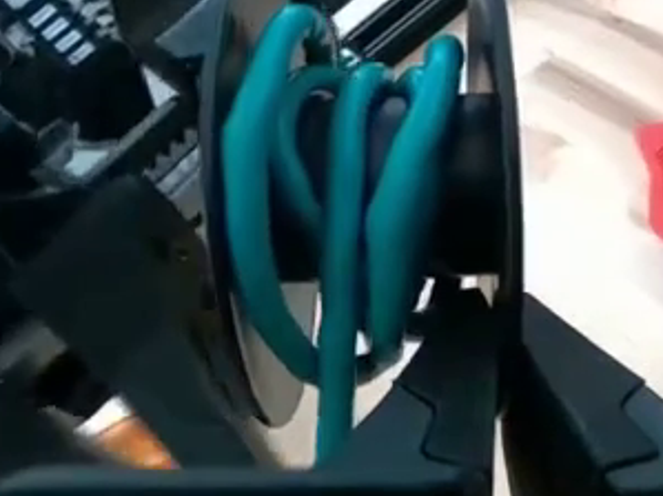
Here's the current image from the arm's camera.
**Question:** Find the real distance, not the image one, between the black spool at (484, 147) and the spot at (118, 125).
**Answer:** 231.8 cm

**Question:** What's the depth of the spot at (118, 125) in this frame?
**Answer:** 229.5 cm

**Question:** Estimate the depth separation of the spot at (34, 18) relative to the black spool at (484, 147).
**Answer:** 193.4 cm

**Question:** How far does the camera sit from the spot at (602, 32)?
**Answer:** 43.2 cm

**Question:** The spot at (586, 280) is how far from the camera?
**Answer:** 31.9 cm

**Question:** Please compare the spot at (335, 131) and the spot at (462, 346) and say which is nearer to the camera.
**Answer:** the spot at (462, 346)

